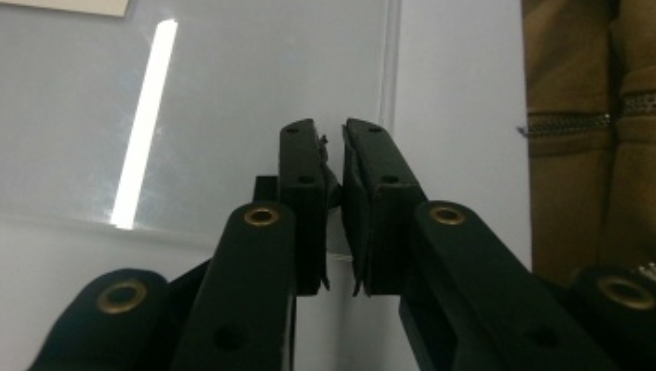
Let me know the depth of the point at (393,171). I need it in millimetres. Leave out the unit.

84

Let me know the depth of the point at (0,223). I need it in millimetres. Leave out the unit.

101

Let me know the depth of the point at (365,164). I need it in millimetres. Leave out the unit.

87

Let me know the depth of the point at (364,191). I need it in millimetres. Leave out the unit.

85

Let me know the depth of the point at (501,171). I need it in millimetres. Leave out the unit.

116

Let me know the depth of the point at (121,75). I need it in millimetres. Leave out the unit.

117

